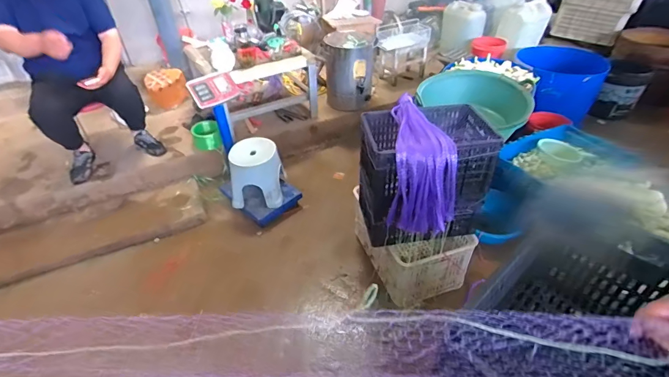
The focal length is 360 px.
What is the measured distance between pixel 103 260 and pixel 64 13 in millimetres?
1258

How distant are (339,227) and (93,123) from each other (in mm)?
1741

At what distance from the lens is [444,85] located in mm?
1921

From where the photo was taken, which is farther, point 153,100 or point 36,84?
point 153,100

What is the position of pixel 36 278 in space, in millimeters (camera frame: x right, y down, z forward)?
(-1406, 425, 1690)

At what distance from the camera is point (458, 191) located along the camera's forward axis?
50.91 inches

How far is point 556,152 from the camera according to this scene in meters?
2.122

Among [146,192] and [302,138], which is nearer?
[146,192]

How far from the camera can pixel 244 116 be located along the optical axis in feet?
7.707

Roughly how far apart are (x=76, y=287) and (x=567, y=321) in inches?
80.73

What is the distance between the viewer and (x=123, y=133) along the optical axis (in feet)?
7.488

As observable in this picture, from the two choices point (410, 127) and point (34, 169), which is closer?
point (410, 127)

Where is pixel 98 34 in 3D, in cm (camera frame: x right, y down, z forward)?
(-124.4, -81.2, 189.0)

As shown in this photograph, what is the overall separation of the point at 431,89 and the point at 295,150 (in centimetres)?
96.4

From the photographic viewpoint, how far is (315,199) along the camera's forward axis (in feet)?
6.785

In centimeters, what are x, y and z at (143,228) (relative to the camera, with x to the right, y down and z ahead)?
(-100.2, 21.0, 187.8)

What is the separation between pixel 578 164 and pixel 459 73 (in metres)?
0.888

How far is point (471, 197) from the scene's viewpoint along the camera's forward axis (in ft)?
4.656

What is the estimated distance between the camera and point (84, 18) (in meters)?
1.844

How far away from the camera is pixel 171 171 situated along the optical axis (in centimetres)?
220.5

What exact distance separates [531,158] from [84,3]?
2528 mm

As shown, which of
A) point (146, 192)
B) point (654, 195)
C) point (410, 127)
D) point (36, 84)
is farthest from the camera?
point (146, 192)

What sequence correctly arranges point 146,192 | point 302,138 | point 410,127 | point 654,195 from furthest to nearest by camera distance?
point 302,138 > point 146,192 > point 654,195 > point 410,127
